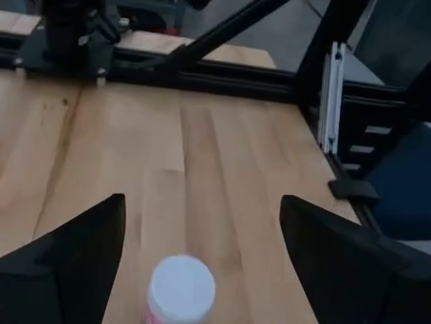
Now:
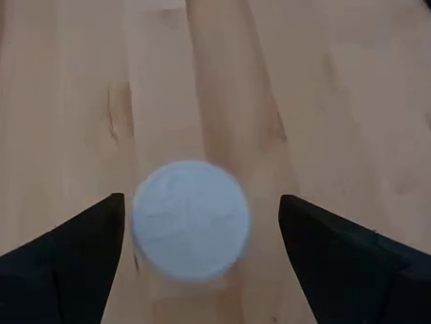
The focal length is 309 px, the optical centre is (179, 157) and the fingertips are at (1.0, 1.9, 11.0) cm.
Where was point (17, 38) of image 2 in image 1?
[72, 171]
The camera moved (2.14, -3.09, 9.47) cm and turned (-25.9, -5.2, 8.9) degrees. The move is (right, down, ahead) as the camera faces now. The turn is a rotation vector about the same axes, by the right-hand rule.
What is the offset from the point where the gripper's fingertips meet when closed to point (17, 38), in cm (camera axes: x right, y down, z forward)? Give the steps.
Same point in image 1: (72, 171)
Lens distortion: small
Corrected for the turn = (72, 171) rotated by (25.9, 5.2, -8.9) degrees = (89, 42)
Disparity in x = 89 - 17 = 72 px
Pixels from centre = 89 - 179 = -90 px
Depth = (focal length * move right - pixels from centre * move ahead) / disparity = (309 * 2.14 - (-90) * 9.47) / 72 = (661.26 - (-852.3)) / 72 = 1513.56 / 72 = 21.0 cm
Right of the camera ~ -11.2 cm
Down from the camera ~ -8.2 cm
Offset = (right, down, depth) - fingertips = (-11.2, -8.2, 21.0) - (1.0, 1.9, 11.0) = (-12.2, -10.1, 10.0) cm
Would the fingertips close on that exact spot? no
